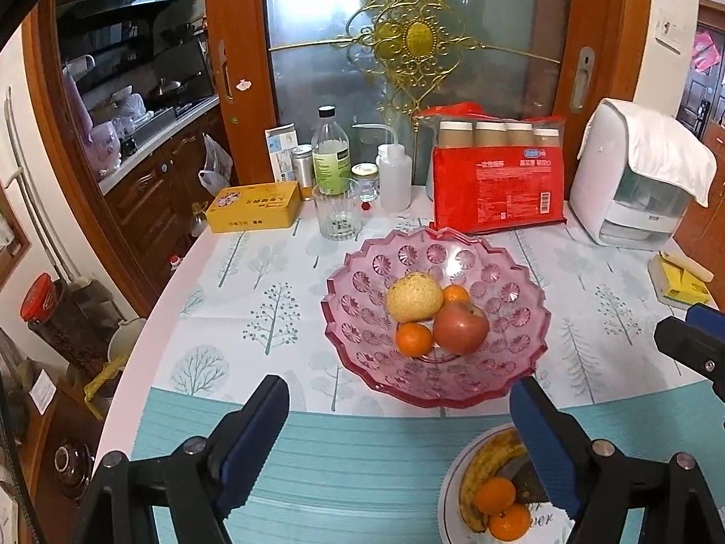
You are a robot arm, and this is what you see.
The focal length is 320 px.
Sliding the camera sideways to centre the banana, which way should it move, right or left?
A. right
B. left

A

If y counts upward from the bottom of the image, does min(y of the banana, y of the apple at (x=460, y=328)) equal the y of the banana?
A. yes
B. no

A

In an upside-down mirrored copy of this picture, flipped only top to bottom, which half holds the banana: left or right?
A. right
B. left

A

